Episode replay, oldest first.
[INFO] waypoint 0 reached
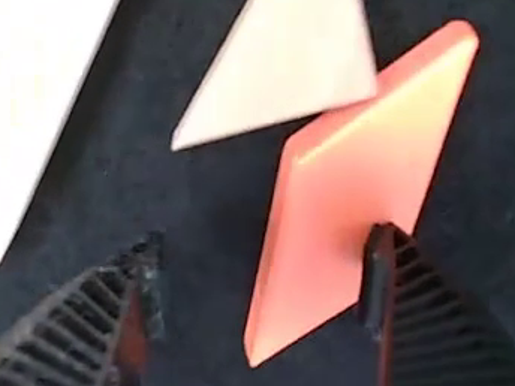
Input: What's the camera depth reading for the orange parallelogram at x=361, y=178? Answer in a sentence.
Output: In this image, the depth of the orange parallelogram at x=361, y=178 is roughly 11.8 centimeters.
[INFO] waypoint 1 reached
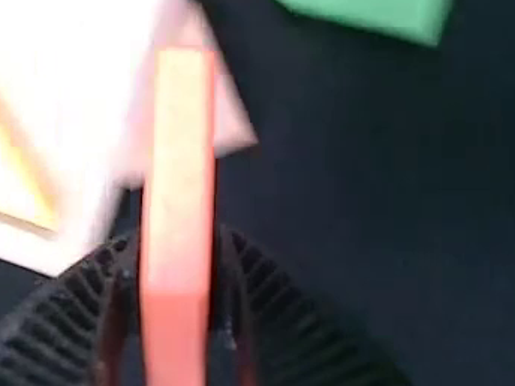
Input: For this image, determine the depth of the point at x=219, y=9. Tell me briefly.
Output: The point at x=219, y=9 sits 15.8 centimeters from the camera.
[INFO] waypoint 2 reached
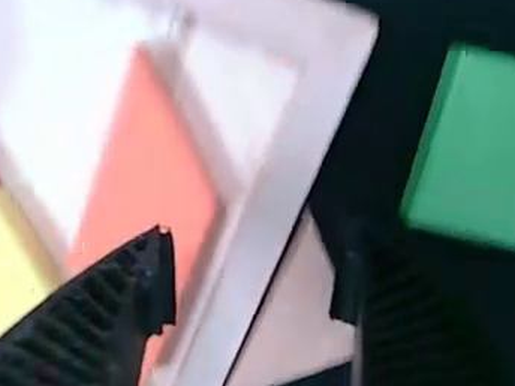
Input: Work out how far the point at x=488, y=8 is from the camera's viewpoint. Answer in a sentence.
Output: In camera coordinates, the point at x=488, y=8 has a depth of 13.7 centimeters.
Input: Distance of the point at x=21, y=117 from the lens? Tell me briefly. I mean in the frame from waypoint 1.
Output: The scene depth at the point at x=21, y=117 is 16.4 centimeters.
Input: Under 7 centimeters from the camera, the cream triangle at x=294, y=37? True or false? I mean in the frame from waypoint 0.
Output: false
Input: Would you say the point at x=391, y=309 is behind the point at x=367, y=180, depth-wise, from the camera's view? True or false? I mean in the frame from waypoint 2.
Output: false
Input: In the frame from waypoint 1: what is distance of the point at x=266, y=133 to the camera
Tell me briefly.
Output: The depth of the point at x=266, y=133 is 17.2 centimeters.
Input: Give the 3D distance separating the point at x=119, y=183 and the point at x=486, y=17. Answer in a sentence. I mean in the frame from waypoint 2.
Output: The point at x=119, y=183 and the point at x=486, y=17 sit about 8.2 centimeters from each other.
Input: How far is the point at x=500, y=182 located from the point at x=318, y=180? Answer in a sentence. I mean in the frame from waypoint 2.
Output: Taking depth into account, the point at x=500, y=182 and the point at x=318, y=180 are 3.6 centimeters apart.
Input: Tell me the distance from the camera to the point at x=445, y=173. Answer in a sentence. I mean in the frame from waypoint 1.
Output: Judging by eye, the point at x=445, y=173 is 17.9 centimeters from the camera.
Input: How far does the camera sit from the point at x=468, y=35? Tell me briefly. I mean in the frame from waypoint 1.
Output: The point at x=468, y=35 is at a depth of 16.5 centimeters.
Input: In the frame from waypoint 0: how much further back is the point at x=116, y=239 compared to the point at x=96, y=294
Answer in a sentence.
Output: With the point at x=96, y=294 set to zero depth, the point at x=116, y=239 sits at 2.3 centimeters.
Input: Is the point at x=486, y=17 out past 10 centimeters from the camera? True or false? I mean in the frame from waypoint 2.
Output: true
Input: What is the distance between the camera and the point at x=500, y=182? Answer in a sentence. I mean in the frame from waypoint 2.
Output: From the lens, the point at x=500, y=182 is about 14.0 centimeters away.
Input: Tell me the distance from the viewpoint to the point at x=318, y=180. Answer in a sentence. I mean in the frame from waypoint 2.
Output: Measured from the camera, the point at x=318, y=180 is 14.8 centimeters away.
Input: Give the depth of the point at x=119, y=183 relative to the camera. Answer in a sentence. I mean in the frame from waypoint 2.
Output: In camera coordinates, the point at x=119, y=183 has a depth of 14.5 centimeters.
